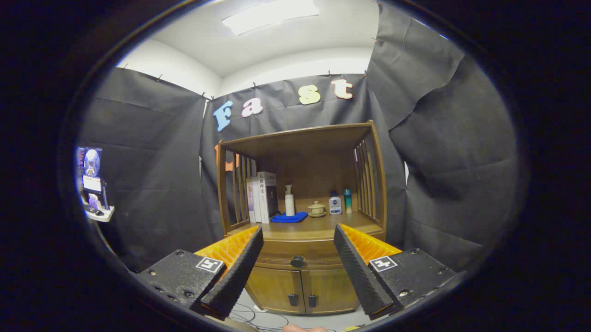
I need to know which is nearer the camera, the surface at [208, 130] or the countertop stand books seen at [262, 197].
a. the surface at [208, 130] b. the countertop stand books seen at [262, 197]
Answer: b
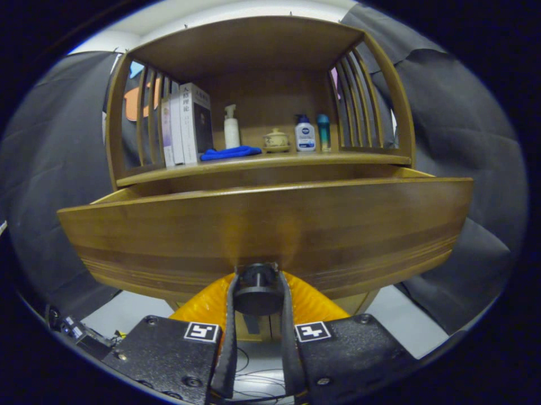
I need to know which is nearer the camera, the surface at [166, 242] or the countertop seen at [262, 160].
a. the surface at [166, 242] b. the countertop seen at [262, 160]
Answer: a
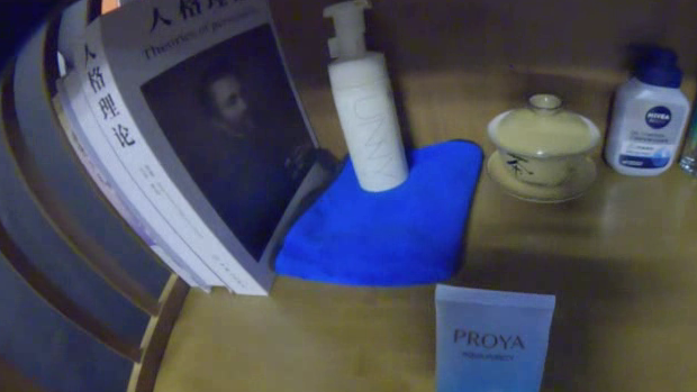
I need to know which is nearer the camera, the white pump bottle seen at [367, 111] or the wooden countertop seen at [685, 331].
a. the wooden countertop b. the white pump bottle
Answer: a
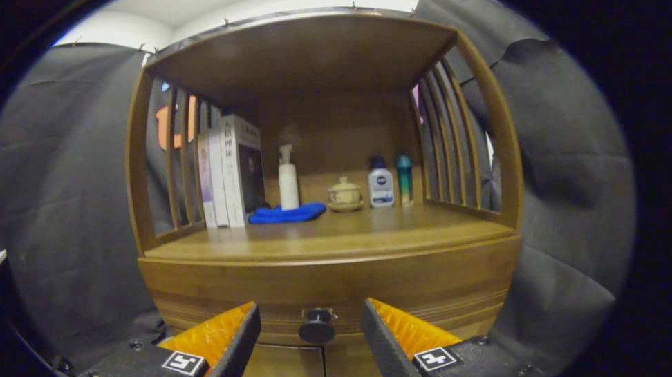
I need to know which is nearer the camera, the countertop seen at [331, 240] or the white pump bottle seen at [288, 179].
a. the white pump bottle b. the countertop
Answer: b
